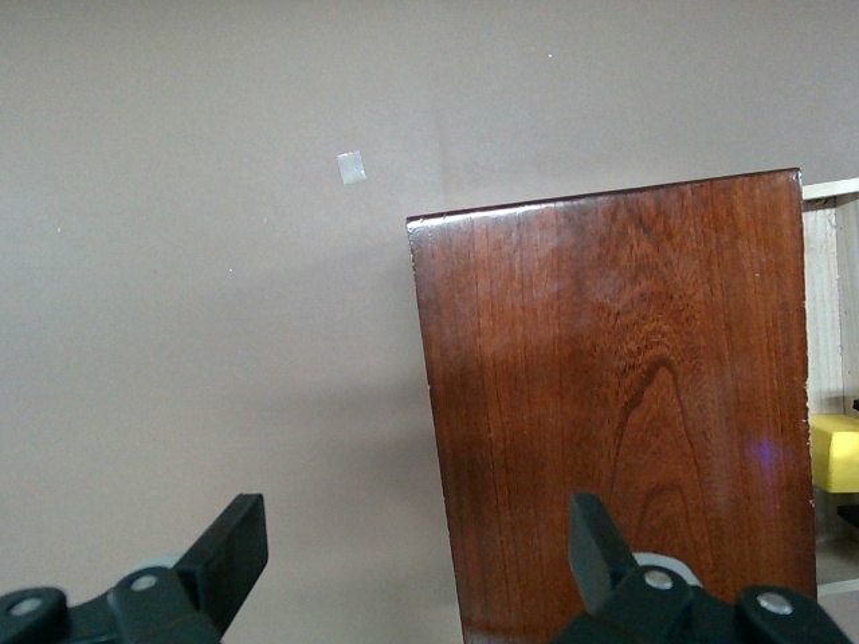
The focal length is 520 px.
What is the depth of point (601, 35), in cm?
51.8
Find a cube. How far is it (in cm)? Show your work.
Location: (835, 450)
Edge pixels: (834, 413), (834, 494)
Apparent size = 494 - 413 = 81 px
Actual size ≈ 6.7 cm
Depth = focal length * actual size / apparent size = 520 * 6.7 / 81 = 43.0 cm
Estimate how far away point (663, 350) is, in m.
0.345
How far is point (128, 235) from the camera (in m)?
0.543
